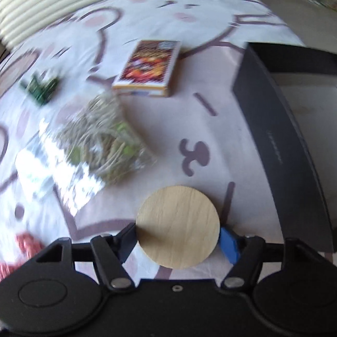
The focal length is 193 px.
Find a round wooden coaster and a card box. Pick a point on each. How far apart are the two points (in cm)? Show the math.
Round wooden coaster: at (178, 226), depth ≈ 12.9 cm
Card box: at (149, 68), depth ≈ 19.0 cm
Gap across the image ≈ 16.3 cm
Depth gap = 19.0 − 12.9 = 6.1 cm
Distance = √(gap across the image² + depth gap²) = √(16.3² + 6.1²) = 17.4 cm
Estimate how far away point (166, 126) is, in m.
0.190
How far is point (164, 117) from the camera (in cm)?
19.2
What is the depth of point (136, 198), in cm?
16.8
